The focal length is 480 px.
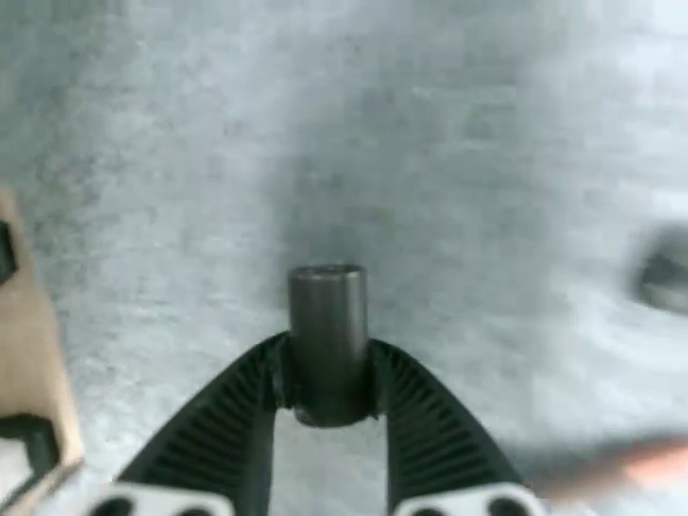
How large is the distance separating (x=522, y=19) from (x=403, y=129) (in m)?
0.044

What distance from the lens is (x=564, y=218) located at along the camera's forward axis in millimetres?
141

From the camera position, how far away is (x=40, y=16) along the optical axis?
0.128 m

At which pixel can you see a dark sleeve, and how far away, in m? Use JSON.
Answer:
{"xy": [328, 306], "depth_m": 0.115}

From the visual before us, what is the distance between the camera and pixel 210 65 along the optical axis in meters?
0.132

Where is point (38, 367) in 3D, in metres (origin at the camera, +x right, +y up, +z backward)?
(-0.090, -0.031, -0.136)

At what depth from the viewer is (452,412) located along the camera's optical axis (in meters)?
0.099

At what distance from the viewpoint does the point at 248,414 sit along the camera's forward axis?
9.6 cm

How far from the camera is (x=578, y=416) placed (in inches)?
5.82

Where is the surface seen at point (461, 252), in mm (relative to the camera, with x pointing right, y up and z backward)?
(30, 2, -140)

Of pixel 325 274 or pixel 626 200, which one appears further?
pixel 626 200

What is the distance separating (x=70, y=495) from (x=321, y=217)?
0.356 feet

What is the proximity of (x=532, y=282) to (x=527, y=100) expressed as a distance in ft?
0.170

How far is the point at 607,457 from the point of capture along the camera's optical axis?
15.0 centimetres

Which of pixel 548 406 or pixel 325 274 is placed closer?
pixel 325 274

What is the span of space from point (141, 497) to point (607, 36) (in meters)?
0.155

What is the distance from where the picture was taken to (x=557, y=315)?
0.144 metres
